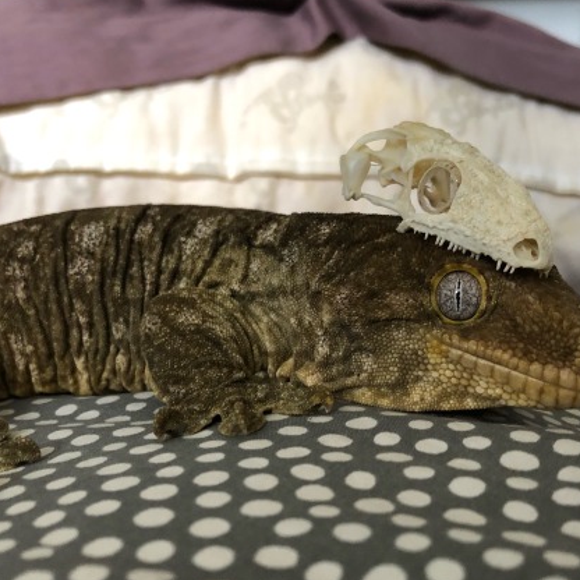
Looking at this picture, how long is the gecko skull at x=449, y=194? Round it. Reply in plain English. I'd put the gecko skull at x=449, y=194 at 0.04 m.
